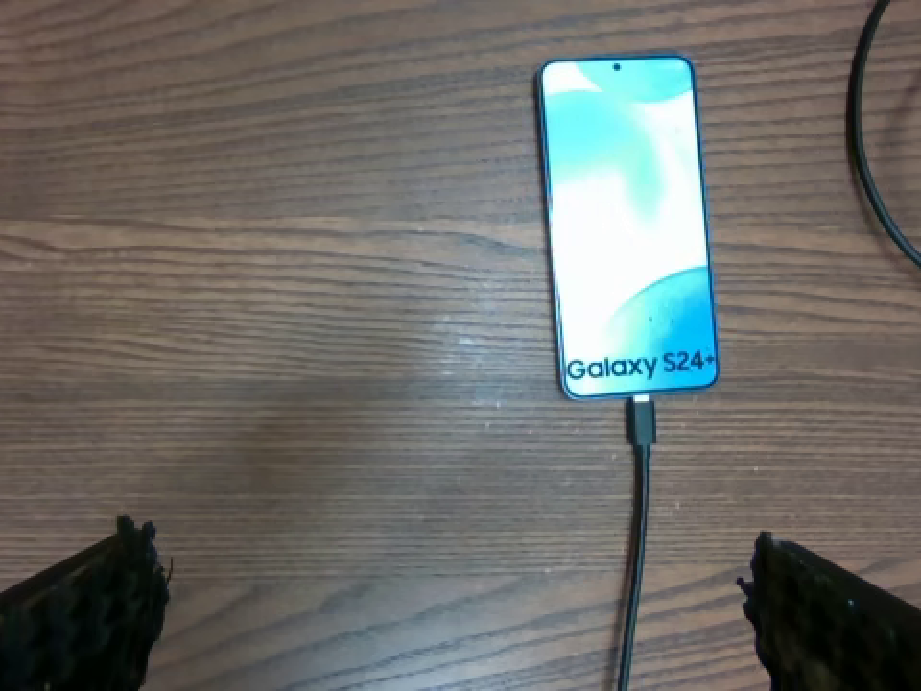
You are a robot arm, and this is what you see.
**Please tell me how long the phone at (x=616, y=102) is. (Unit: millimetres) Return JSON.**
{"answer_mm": 156}

